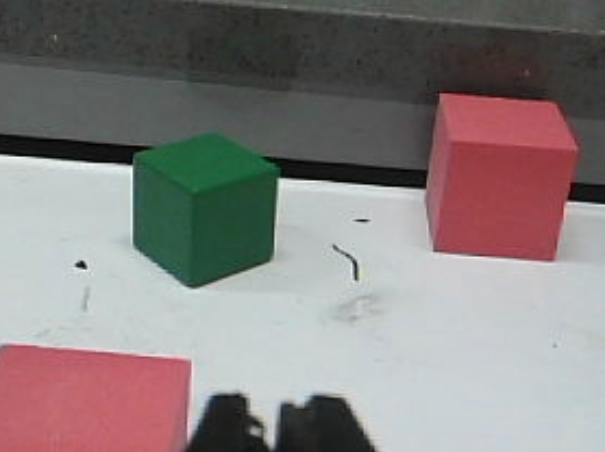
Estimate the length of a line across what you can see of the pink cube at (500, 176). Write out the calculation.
Real span ~ 8.1 cm
Endpoints: (494, 256), (507, 98)
Span in the image = sqrt((507 - 494)**2 + (256 - 98)**2) = 159 px
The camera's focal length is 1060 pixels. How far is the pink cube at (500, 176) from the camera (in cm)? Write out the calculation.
Depth = focal length * real span / span in the image = 1060 * 8.1 / 159 = 54.0 cm
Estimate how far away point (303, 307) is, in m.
0.47
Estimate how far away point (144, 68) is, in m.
0.56
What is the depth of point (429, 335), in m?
0.46
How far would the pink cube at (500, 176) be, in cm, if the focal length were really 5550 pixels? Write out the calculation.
Depth = focal length * real span / span in the image = 5550 * 8.1 / 159 = 282.7 cm
